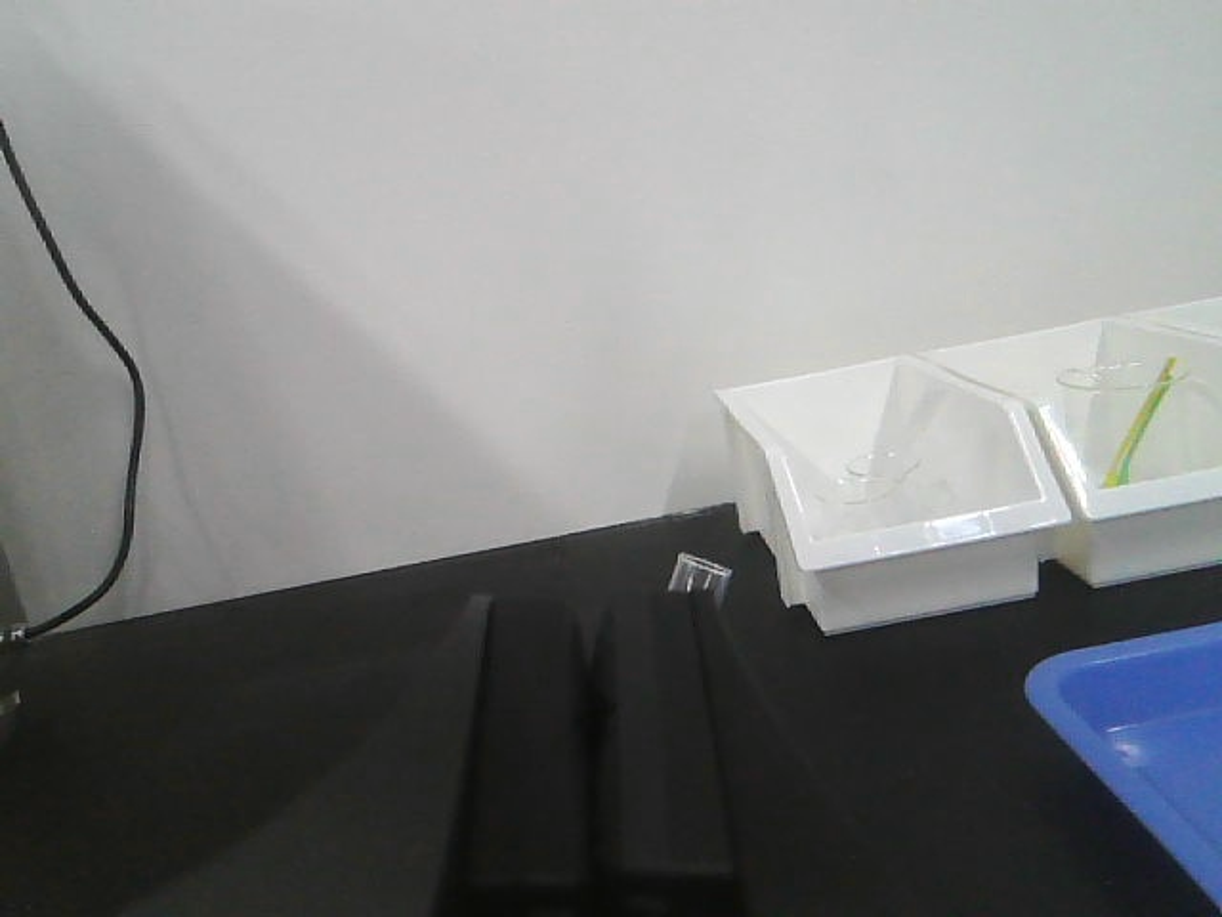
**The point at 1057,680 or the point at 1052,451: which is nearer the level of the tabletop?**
point at 1057,680

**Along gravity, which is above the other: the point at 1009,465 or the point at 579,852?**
point at 579,852

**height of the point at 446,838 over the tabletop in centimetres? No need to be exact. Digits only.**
24

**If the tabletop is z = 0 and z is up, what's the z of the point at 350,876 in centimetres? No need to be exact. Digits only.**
24

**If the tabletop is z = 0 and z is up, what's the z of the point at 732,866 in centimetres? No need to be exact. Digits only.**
23

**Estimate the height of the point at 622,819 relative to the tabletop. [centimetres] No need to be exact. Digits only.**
23

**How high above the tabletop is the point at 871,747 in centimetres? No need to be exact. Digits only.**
0

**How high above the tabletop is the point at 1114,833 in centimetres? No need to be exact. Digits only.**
0

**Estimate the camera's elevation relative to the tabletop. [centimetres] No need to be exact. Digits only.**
28

